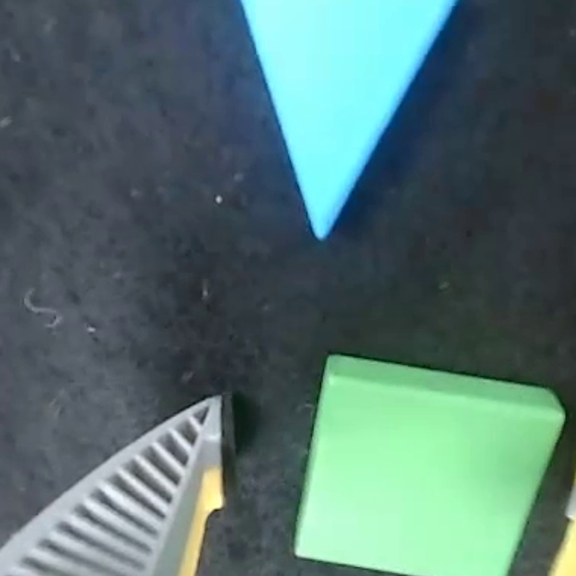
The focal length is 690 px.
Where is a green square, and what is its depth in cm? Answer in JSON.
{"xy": [425, 470], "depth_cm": 10.4}
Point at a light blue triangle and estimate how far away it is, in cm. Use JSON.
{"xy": [341, 49], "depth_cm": 8.2}
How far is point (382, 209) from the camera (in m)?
0.10
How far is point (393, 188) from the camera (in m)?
0.10
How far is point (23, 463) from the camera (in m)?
0.12
